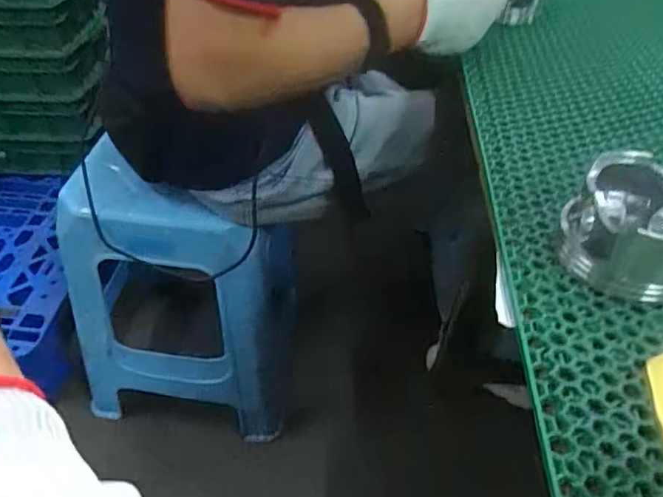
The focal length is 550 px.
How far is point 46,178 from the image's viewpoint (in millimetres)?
1186

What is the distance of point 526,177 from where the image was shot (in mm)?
426

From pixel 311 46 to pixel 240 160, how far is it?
0.284 metres

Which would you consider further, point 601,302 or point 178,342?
point 178,342

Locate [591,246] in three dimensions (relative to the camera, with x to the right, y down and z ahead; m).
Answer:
(0.158, -0.001, 0.343)

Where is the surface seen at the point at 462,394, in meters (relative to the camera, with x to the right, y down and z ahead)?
(0.245, 0.274, 1.043)

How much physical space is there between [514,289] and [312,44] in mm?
267

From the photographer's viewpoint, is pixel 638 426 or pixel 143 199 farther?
pixel 143 199

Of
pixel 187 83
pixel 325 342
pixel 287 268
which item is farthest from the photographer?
pixel 325 342

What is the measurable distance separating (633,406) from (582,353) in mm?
35

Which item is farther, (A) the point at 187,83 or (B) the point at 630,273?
(A) the point at 187,83

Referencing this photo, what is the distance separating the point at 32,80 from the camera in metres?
1.109

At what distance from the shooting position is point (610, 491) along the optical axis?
24.6 centimetres

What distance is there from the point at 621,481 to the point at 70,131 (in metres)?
1.206

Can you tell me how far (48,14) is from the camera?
104.2 centimetres

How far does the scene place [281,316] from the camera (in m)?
1.007

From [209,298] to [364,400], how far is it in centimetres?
36.0

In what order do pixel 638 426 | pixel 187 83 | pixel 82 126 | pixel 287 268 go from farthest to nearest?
pixel 82 126, pixel 287 268, pixel 187 83, pixel 638 426

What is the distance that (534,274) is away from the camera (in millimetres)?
350

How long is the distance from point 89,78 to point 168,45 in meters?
0.776

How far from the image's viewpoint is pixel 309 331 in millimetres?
1054

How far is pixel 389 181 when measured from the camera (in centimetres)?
69.7

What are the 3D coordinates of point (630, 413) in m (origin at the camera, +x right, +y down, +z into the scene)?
(0.147, 0.082, 0.277)
